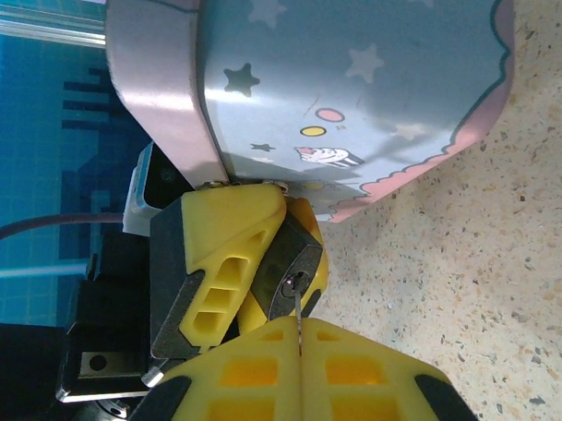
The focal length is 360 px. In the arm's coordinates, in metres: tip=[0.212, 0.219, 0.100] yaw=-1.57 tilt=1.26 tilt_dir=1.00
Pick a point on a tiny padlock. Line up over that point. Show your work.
Tiny padlock: at (290, 286)
Where the gripper would land: (543, 307)
Error right in the picture ≈ -0.029 m
Error up in the picture ≈ 0.009 m
Picture right, in the arm's axes = (cos(yaw), sin(yaw)) = (cos(-1.57), sin(-1.57)) = (0.001, -1.000)
Picture up, in the arm's axes = (-sin(yaw), cos(yaw)) = (1.000, 0.001)
Move = error right × picture right + error up × picture up = -0.029 × (0.001, -1.000) + 0.009 × (1.000, 0.001) = (0.009, 0.029) m
Target = tip + move = (0.212, 0.219) + (0.009, 0.029) = (0.221, 0.248) m
Distance to move = √(0.009² + 0.029²) = 0.030 m
Already lined up (within 0.02 m)? 0.030 ≥ 0.02, so no
